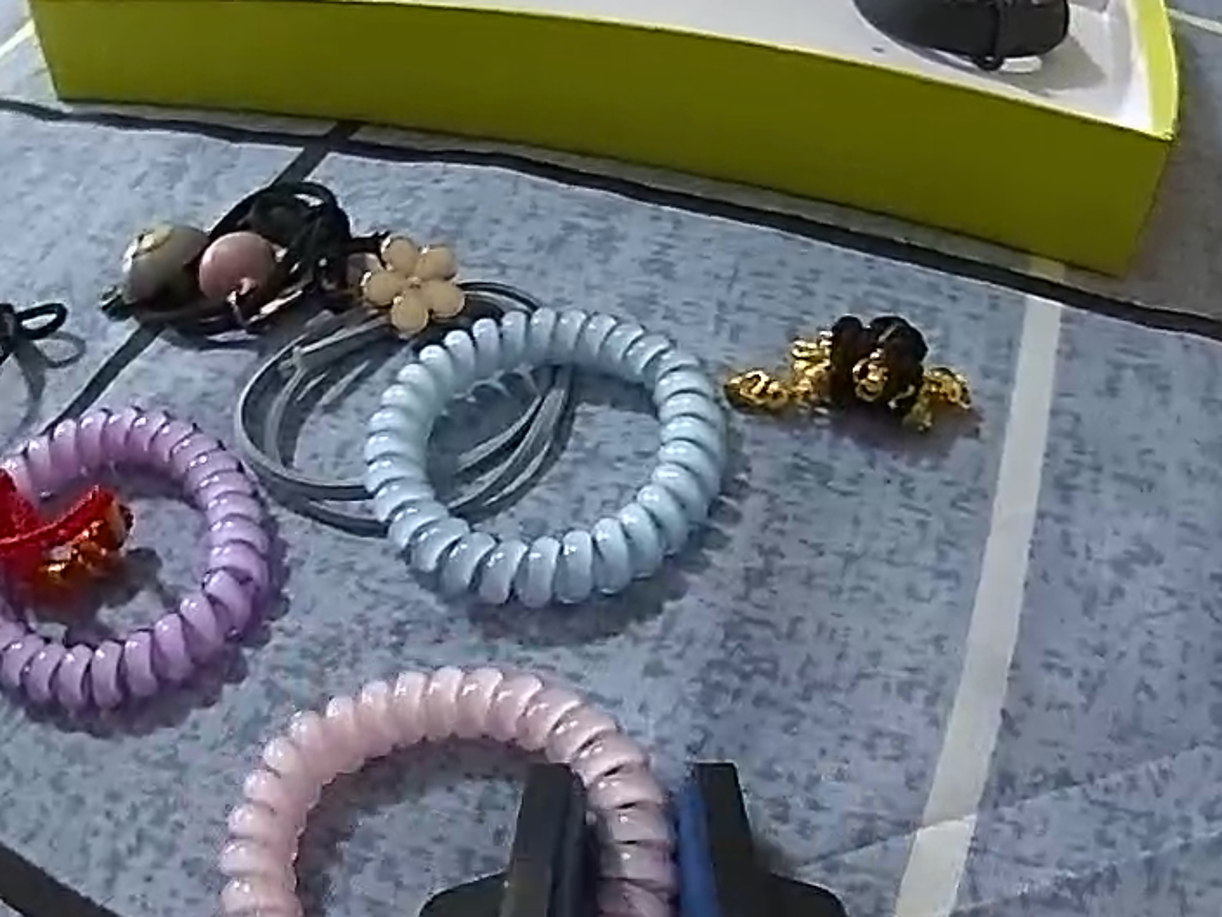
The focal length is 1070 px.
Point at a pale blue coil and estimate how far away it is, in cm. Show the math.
Pixel: (468, 562)
Endpoints: (363, 457), (725, 457)
Size in the image = 725 - 363 = 362 px
True size ≈ 5.2 cm
Distance = focal length * true size / size in the image = 1070 * 5.2 / 362 = 15.4 cm
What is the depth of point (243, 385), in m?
0.17
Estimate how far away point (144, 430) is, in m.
0.16
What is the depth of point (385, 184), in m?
0.21
